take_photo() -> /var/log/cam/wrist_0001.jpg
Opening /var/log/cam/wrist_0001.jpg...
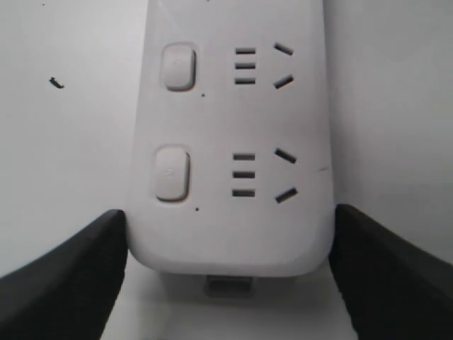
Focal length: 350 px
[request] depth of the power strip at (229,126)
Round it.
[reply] 12 centimeters
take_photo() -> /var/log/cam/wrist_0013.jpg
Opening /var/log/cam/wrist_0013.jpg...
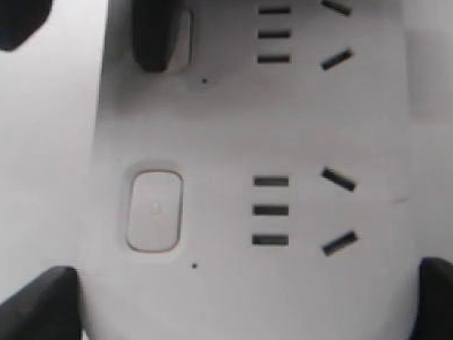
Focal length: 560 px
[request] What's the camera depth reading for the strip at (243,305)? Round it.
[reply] 11 centimeters
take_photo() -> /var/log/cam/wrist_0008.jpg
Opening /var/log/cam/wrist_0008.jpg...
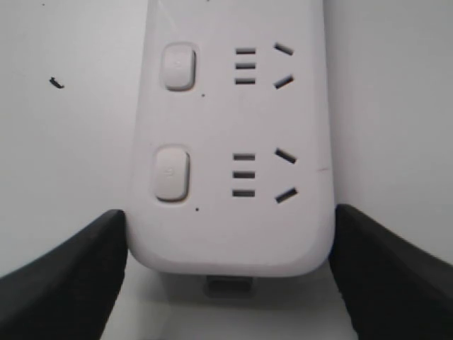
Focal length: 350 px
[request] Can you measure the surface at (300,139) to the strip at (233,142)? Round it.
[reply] 2 centimeters
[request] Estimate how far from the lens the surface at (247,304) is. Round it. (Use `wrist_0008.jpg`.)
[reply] 13 centimeters
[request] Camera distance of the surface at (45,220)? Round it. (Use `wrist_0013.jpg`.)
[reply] 15 centimeters
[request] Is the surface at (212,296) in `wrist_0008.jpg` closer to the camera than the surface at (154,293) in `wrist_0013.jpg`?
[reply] no
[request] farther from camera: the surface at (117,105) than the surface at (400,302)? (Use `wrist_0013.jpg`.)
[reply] yes
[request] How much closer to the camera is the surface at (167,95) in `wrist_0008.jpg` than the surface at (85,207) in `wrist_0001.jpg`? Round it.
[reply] 2 centimeters
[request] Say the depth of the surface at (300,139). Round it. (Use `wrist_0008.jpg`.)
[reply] 12 centimeters
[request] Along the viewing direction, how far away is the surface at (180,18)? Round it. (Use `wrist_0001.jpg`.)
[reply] 13 centimeters
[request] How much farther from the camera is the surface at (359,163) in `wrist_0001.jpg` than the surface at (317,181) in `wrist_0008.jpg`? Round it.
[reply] 3 centimeters
